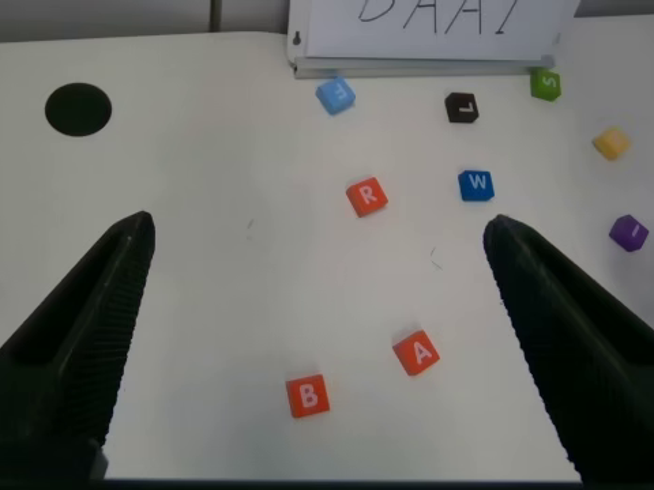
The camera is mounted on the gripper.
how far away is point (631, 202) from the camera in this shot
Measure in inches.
21.9 in

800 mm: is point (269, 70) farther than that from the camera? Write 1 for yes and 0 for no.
0

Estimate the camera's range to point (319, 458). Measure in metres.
0.362 m

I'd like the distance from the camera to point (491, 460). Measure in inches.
15.9 in

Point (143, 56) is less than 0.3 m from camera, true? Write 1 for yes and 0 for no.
0

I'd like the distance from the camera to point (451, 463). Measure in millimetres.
393 mm

